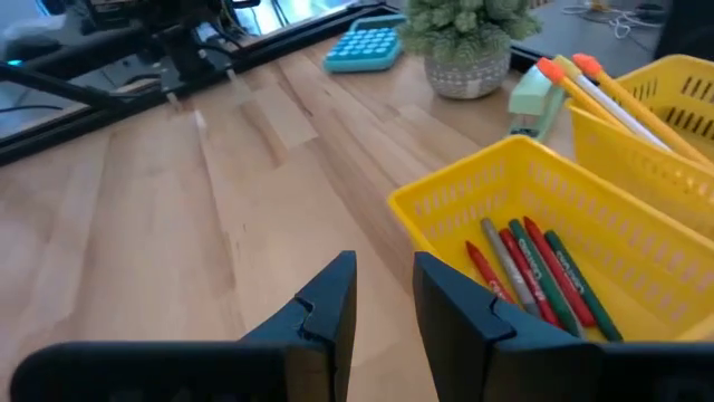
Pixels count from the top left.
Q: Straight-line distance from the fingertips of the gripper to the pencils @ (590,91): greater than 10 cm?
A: Yes
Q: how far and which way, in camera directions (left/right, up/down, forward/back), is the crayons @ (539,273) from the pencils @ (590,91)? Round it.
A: 6 cm to the left, 13 cm down and 4 cm back
